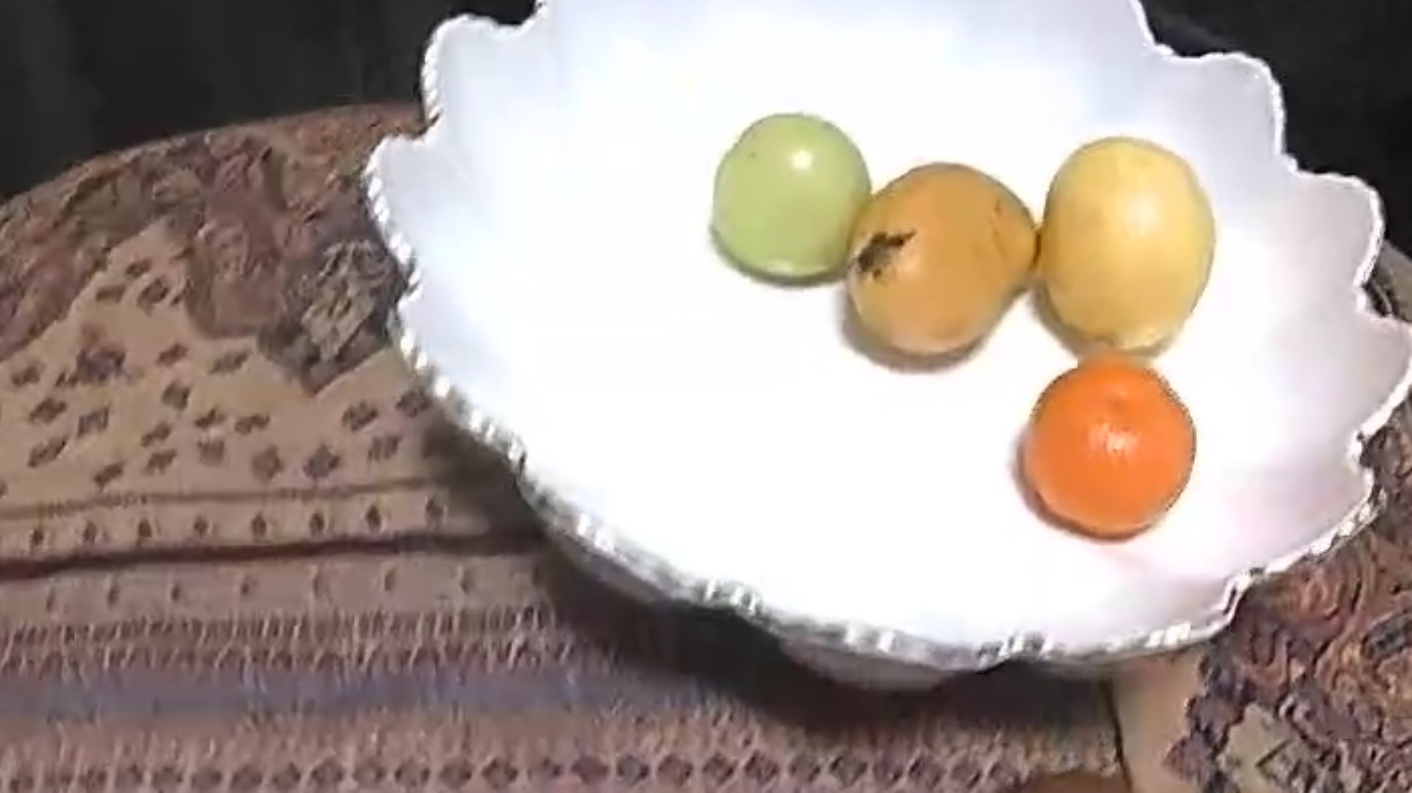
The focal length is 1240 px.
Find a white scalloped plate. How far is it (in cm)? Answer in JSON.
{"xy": [695, 423], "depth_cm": 33.6}
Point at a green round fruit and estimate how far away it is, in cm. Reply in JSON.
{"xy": [784, 186], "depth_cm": 34.3}
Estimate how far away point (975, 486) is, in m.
0.32
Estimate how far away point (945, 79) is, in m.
0.39
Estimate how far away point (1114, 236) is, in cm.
32.0
